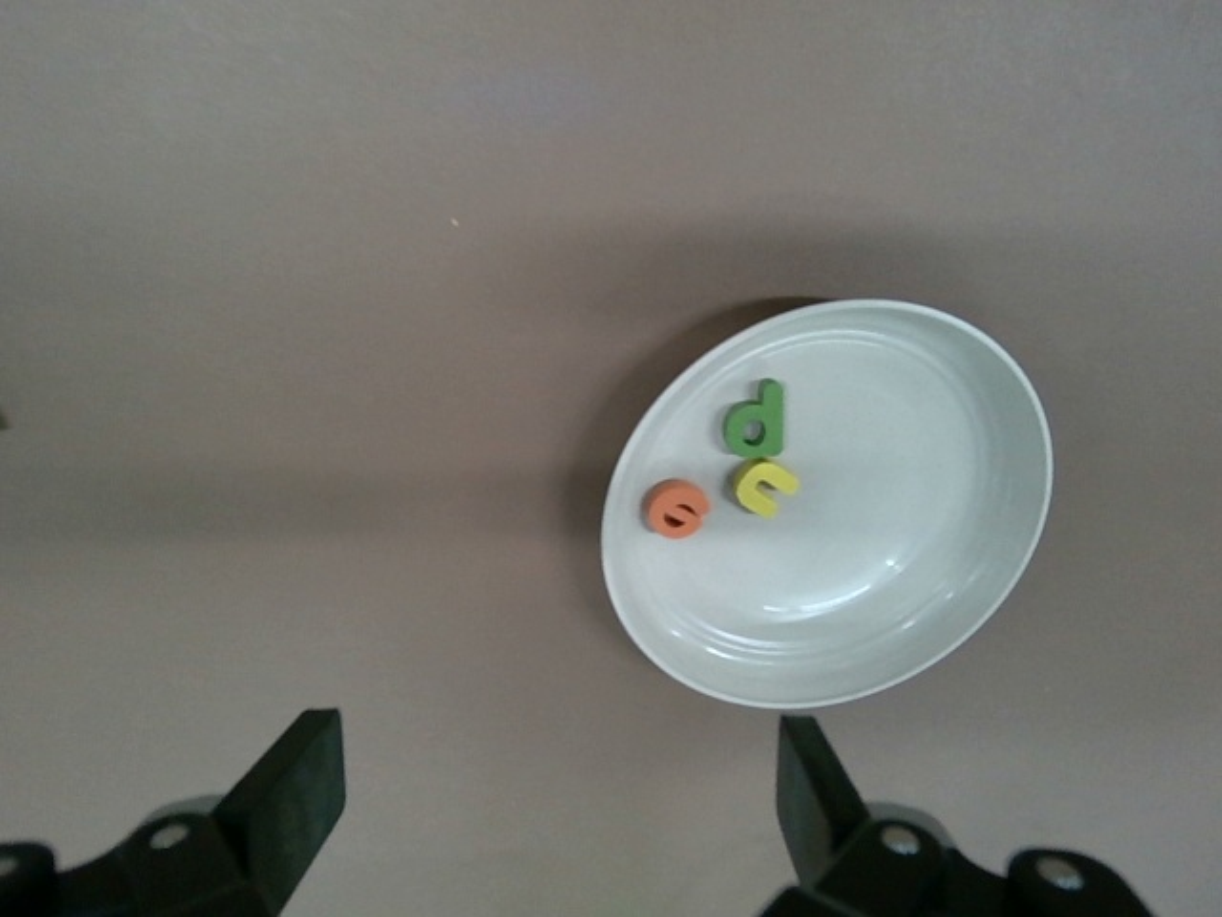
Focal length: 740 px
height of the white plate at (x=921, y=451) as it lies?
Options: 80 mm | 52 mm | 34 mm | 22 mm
22 mm
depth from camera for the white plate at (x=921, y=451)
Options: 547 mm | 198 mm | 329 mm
329 mm
